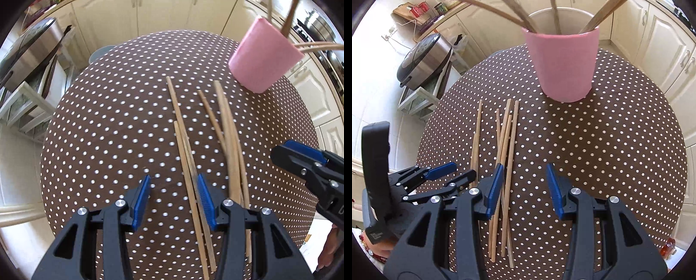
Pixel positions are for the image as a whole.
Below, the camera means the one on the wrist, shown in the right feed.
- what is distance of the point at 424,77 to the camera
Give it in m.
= 0.494
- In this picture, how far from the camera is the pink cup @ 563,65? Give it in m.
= 0.115
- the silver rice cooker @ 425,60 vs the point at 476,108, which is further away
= silver rice cooker @ 425,60
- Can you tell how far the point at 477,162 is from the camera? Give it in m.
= 0.191
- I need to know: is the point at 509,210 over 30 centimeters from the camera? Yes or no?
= No.
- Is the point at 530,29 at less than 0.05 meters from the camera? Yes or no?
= No.
